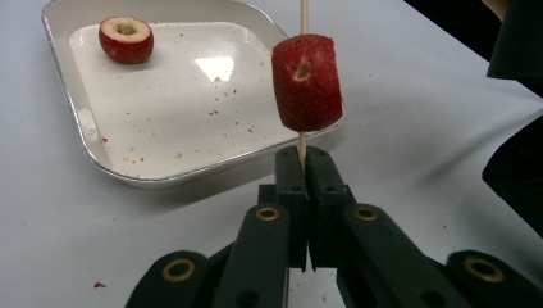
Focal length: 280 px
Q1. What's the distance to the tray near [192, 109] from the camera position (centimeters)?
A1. 16.3 centimeters

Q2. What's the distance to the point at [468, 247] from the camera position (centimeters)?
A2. 16.4 centimeters

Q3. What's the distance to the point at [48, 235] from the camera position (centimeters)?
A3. 10.6 centimeters

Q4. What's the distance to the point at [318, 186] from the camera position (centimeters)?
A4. 7.7 centimeters

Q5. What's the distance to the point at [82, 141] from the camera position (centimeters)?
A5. 11.2 centimeters

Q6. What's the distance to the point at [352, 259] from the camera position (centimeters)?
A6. 6.5 centimeters

